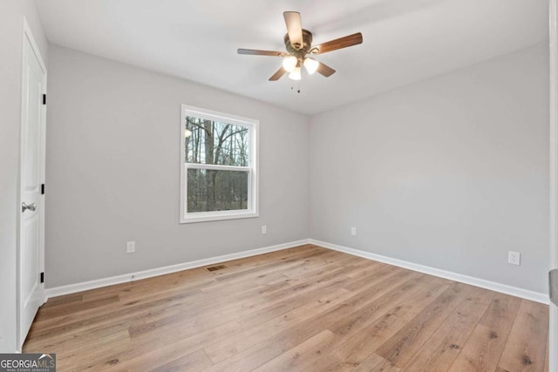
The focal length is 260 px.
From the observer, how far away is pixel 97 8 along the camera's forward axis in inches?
81.4

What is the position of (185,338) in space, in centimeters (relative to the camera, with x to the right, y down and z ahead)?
(-68, 111, 189)

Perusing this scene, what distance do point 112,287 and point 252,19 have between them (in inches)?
116

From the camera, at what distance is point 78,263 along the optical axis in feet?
8.54

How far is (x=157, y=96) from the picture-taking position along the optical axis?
3.09m

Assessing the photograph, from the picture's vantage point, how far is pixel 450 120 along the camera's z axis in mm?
3029

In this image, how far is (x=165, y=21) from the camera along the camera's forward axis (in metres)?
2.21

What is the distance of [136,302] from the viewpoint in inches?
94.3

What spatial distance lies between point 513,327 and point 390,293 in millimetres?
936

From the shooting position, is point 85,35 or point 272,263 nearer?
point 85,35

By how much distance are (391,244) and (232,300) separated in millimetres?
2298

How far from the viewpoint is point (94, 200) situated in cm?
270

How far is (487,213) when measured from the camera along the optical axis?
9.08ft

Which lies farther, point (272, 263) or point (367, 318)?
point (272, 263)

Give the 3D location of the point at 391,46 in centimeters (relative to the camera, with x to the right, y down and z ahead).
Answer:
(109, -136, 252)

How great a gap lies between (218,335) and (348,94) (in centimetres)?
337

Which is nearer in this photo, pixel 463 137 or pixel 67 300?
pixel 67 300

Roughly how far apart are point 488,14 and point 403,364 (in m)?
2.73

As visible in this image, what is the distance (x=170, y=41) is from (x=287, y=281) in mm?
2749

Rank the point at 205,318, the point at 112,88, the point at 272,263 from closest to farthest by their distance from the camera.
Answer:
the point at 205,318 → the point at 112,88 → the point at 272,263

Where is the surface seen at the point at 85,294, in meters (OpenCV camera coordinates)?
(-1.90, 1.06, 2.54)

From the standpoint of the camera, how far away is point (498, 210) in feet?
8.87

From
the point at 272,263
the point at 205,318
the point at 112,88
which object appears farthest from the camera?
the point at 272,263
